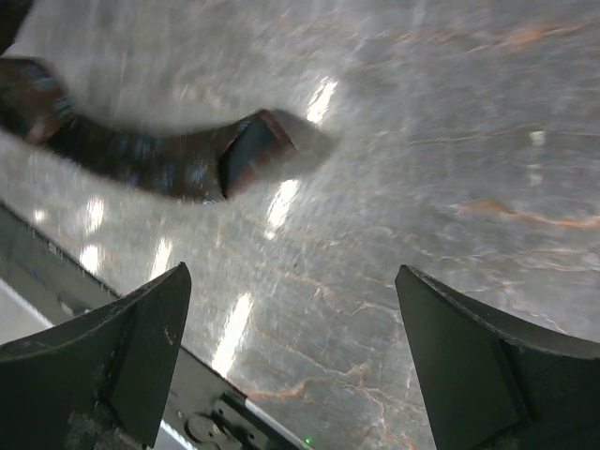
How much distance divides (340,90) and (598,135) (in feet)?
0.505

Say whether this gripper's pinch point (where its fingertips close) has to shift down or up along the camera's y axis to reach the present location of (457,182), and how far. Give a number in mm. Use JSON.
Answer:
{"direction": "up", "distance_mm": 49}

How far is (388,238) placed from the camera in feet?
0.876

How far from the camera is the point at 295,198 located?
11.47 inches

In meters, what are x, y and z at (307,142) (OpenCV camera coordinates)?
(0.007, -0.062, 0.276)

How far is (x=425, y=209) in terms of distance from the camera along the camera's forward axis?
9.88 inches

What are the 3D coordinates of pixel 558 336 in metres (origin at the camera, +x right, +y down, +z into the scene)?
(0.058, 0.025, 0.081)

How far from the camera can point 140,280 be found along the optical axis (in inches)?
15.61

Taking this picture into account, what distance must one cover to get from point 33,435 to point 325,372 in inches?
11.06

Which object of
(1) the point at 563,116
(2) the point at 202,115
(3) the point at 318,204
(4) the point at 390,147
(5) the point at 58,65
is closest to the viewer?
(1) the point at 563,116

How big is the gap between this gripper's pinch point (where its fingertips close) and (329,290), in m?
0.155

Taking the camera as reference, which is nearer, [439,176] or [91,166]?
[439,176]

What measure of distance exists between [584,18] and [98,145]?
39.4 cm

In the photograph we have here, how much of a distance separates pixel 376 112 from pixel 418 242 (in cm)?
9.4

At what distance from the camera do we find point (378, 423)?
12.19 inches

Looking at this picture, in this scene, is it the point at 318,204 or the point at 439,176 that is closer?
the point at 439,176

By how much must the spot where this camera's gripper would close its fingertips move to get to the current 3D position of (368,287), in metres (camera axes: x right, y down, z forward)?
(0.056, 0.027, 0.134)

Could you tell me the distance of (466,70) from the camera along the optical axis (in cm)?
22.1

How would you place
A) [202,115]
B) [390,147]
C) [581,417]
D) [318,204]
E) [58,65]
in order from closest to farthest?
[581,417] → [390,147] → [318,204] → [202,115] → [58,65]

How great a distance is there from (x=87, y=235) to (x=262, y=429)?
0.942ft

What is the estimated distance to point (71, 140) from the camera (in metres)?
0.371

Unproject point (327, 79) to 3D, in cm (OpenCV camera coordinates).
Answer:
(2.1, -10.3, 25.8)

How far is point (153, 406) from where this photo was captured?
4.41 inches

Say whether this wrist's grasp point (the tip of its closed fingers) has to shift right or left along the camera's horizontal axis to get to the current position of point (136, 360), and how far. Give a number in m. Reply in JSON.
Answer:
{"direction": "left", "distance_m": 0.043}

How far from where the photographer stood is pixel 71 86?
1.213 ft

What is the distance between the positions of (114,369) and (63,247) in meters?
0.430
